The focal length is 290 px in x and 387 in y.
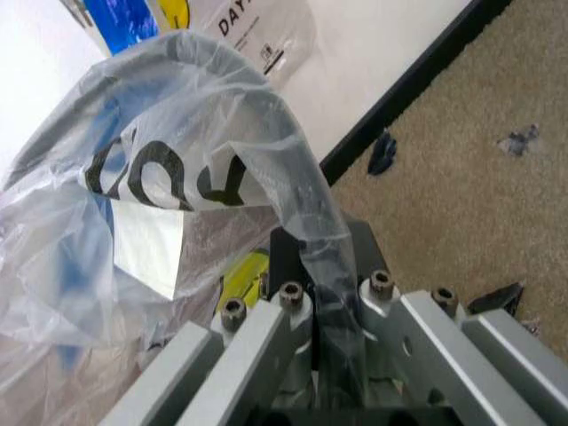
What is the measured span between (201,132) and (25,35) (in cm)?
36.9

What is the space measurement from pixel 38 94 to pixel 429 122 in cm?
57.0

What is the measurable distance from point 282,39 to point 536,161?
0.354 meters

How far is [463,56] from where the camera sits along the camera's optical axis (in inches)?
18.33

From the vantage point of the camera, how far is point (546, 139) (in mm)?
367

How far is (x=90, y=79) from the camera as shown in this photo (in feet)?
0.470

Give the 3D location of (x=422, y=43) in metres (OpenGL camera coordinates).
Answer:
(0.224, 0.203, -0.451)

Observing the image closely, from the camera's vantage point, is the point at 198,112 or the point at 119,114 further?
the point at 119,114

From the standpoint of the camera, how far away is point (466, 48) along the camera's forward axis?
1.524ft

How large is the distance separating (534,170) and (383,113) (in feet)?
0.725

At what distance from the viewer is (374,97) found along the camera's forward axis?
490mm

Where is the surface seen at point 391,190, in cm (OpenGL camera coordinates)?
(19.1, 3.2, -49.4)

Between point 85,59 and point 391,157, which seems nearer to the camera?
point 85,59

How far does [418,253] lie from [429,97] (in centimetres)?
20.6

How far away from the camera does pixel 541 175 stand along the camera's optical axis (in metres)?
0.360

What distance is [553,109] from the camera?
0.371 m

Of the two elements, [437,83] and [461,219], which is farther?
[437,83]

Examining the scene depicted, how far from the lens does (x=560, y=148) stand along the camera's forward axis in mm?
355

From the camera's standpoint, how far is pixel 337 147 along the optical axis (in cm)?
53.4

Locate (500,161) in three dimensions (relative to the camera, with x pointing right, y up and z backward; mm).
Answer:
(304, 55, -395)

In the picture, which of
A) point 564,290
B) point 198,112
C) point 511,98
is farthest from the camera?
point 511,98

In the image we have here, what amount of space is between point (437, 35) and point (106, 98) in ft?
1.579

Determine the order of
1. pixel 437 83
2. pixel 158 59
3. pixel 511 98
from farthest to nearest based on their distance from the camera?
pixel 437 83, pixel 511 98, pixel 158 59
